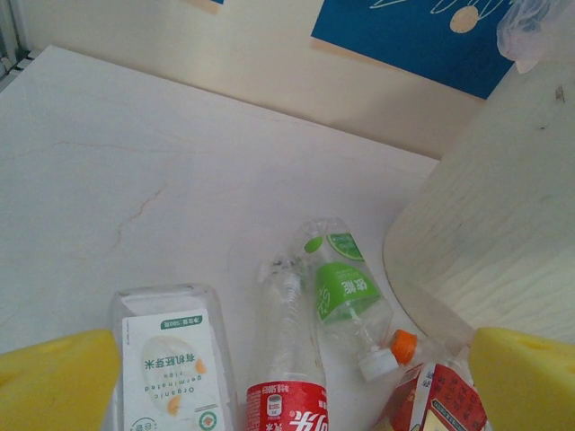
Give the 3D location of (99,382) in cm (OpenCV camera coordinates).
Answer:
(-4.6, 4.1, 8.6)

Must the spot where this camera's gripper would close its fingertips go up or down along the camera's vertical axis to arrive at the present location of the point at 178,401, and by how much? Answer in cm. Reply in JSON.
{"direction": "down", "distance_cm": 8.7}

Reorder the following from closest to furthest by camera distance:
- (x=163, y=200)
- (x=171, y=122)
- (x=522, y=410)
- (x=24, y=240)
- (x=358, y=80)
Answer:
(x=522, y=410) < (x=24, y=240) < (x=163, y=200) < (x=171, y=122) < (x=358, y=80)

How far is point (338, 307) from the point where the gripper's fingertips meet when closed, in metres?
0.239

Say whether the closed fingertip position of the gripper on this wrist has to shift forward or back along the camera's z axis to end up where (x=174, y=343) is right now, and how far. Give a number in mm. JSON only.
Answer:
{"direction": "forward", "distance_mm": 156}

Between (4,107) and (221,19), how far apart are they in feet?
0.925

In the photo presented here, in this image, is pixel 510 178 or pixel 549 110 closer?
pixel 549 110

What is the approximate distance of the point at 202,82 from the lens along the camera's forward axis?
540 mm

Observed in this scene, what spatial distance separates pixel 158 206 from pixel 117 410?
21.3 cm

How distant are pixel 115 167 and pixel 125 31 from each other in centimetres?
22.1

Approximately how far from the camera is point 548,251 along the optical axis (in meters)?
0.265

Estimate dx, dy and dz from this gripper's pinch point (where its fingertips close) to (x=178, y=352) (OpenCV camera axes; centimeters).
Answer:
(-7.9, 6.2, 15.3)

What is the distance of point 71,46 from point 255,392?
525mm

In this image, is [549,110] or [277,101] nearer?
[549,110]

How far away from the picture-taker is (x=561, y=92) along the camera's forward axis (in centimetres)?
23.6

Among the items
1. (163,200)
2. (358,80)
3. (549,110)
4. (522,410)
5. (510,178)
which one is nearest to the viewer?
(522,410)

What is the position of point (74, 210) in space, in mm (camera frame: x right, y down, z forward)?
(-211, -4, 346)

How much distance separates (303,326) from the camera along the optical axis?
11.81 inches

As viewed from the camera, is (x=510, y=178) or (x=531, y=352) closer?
(x=531, y=352)

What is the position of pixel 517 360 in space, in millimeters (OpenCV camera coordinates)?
(49, 31, 75)

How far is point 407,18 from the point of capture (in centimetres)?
47.1

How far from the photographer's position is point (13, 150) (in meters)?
0.365

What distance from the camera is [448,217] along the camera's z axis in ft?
1.096

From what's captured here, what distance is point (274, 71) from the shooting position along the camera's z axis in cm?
52.8

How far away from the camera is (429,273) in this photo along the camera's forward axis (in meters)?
0.363

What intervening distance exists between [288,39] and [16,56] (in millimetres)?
380

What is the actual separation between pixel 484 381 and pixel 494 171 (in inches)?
9.55
